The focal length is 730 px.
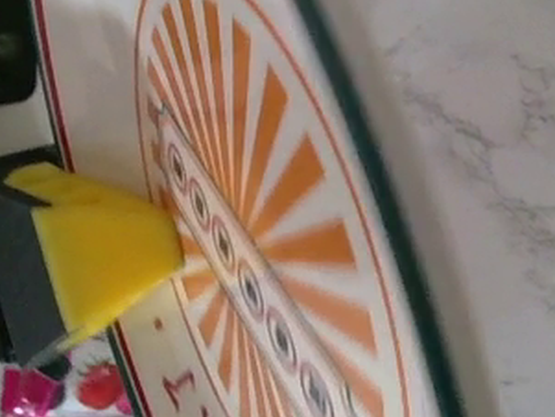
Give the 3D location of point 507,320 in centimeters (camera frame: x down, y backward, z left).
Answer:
(5.6, -36.4, -11.7)

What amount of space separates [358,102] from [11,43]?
0.20m

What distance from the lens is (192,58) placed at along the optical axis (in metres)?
0.14

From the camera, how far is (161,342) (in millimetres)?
217

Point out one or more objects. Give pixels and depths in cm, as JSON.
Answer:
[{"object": "plate", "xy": [247, 257], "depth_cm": 14.6}]

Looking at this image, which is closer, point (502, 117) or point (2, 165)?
point (2, 165)

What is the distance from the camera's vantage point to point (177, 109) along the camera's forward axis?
0.16 metres

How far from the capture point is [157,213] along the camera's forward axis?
7.72 inches

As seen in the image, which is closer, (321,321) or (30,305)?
(321,321)

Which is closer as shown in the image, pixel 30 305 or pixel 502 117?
pixel 30 305

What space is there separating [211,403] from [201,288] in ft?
0.11

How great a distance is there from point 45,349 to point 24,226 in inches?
1.43

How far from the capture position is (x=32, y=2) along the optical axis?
0.20 meters

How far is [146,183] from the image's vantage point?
200 mm

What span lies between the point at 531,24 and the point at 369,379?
341mm

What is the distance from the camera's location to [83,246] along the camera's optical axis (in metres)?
0.20

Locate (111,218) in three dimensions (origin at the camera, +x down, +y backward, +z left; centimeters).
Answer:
(0.2, -19.6, 4.3)

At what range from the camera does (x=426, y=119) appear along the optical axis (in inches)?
17.77
